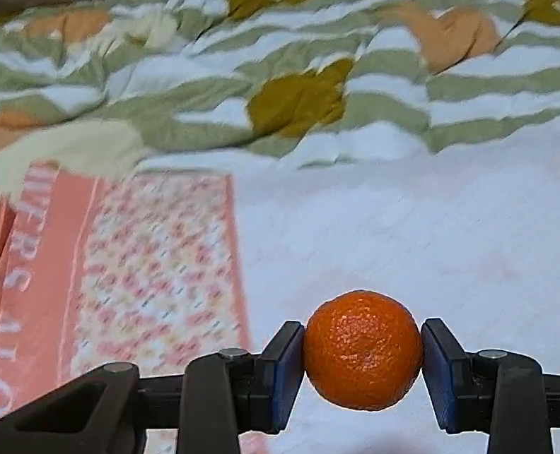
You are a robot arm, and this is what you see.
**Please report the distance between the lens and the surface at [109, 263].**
346 millimeters.

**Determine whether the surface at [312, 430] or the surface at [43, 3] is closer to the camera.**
The surface at [312, 430].

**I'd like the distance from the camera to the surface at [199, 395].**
93 millimeters.

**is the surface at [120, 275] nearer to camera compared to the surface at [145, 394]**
No.

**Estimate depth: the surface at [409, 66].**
789 millimeters.

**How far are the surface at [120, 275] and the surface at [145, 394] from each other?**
245 millimeters.

